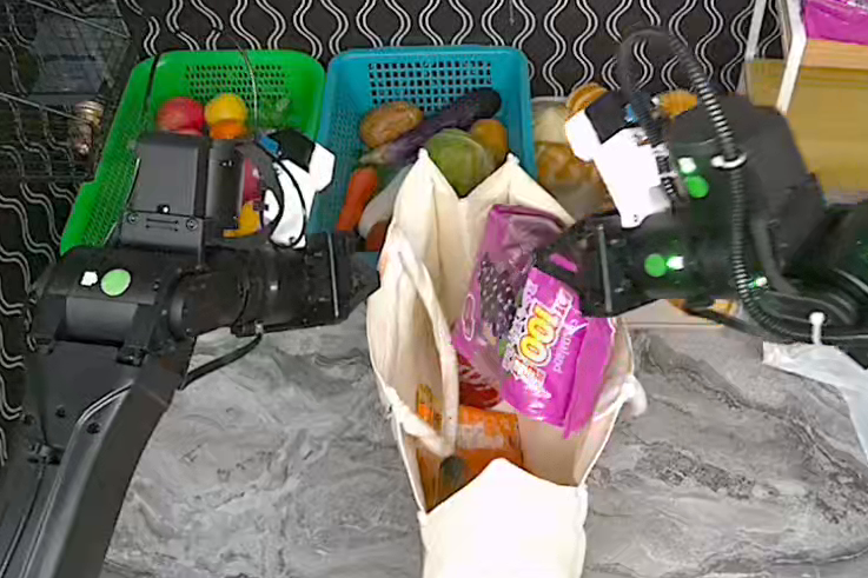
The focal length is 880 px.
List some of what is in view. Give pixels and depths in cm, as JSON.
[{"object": "purple eggplant", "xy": [482, 104], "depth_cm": 116.0}]
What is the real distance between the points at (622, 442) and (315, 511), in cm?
32.5
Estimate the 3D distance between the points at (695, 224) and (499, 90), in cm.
71.4
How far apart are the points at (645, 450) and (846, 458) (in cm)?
21.0
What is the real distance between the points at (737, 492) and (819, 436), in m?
0.115
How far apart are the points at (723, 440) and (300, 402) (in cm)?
46.2
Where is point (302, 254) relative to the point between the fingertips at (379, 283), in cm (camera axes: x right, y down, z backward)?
-4.1, -2.7, 9.0
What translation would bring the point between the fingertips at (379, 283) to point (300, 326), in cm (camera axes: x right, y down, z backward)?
-4.1, 2.4, 9.1
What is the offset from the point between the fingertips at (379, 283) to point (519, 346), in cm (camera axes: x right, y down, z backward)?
11.5, 4.4, 5.2
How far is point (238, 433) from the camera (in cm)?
94.4
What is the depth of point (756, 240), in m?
0.485
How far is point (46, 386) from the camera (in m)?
0.452
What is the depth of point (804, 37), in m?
0.811
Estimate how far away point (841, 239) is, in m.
0.498
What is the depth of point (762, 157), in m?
0.471
